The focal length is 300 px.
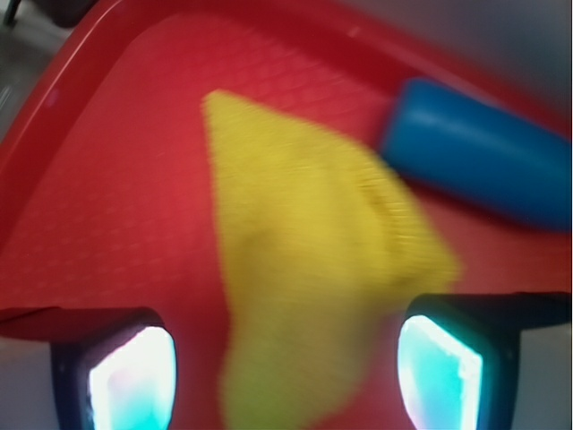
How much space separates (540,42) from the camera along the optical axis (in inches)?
4.55

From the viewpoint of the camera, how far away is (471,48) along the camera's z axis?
11.8 centimetres

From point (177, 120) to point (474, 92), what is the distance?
126 millimetres

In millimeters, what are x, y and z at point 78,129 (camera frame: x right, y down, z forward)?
(-90, -41, 131)

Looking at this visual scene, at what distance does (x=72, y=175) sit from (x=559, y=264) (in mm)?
212

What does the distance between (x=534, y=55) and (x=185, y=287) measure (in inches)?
7.20

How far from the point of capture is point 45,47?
0.14m

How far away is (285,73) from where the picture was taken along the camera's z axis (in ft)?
0.41

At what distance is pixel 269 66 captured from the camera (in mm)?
126

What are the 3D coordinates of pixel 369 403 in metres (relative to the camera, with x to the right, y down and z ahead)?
(0.038, 0.071, 0.110)

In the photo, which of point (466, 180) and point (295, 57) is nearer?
point (466, 180)

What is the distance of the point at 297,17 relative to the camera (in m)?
0.12

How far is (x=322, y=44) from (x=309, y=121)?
3.5 centimetres

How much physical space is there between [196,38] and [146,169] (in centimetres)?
6.4

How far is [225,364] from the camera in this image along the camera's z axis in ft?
0.38

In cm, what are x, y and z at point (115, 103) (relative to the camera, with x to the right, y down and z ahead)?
(-7.1, -5.3, 13.0)

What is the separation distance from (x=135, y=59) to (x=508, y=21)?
171 mm

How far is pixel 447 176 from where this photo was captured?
0.10m

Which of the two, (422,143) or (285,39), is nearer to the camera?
(422,143)

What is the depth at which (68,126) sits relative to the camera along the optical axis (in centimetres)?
13.0
